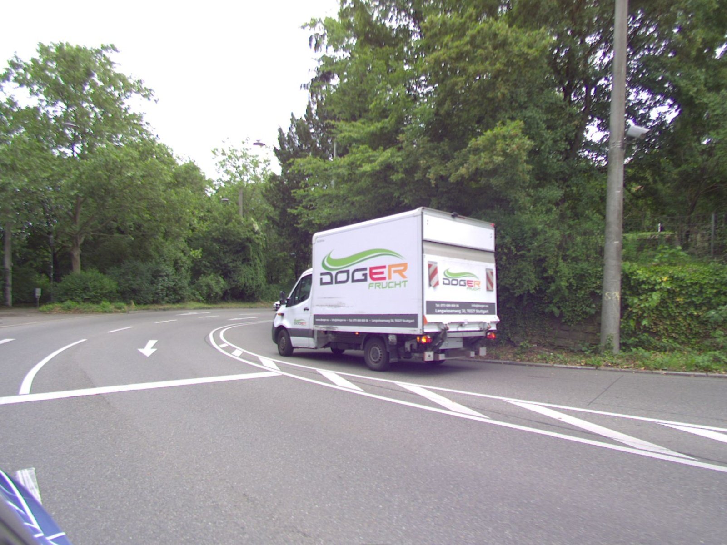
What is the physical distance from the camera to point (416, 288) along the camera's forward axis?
819cm

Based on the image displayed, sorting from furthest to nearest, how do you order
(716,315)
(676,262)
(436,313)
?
1. (676,262)
2. (716,315)
3. (436,313)

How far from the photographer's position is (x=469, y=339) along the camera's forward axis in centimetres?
780

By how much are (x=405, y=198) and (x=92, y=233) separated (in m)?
27.2

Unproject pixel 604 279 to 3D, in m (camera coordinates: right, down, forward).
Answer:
(5.44, 0.15, 10.08)

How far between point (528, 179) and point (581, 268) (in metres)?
2.31

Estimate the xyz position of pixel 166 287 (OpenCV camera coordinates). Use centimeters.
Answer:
(-1499, 110, 3522)

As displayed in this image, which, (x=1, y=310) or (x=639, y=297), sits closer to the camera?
(x=639, y=297)

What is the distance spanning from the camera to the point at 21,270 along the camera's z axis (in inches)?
1197

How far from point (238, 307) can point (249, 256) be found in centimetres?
491

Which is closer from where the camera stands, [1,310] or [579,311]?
[579,311]

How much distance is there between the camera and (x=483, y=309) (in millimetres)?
8045

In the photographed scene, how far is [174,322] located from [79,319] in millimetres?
4880

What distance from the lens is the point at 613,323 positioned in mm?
9301

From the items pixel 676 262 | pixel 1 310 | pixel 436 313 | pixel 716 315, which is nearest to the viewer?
pixel 436 313

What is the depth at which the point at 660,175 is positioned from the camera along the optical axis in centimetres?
1396

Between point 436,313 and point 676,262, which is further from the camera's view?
point 676,262

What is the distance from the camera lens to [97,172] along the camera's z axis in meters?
24.6

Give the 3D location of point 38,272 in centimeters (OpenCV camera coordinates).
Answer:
(-2571, 1, 3682)

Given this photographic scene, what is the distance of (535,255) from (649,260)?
121 inches

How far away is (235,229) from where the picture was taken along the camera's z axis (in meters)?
44.0

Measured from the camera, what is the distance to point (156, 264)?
3445 cm

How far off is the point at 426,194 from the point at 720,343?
727 cm
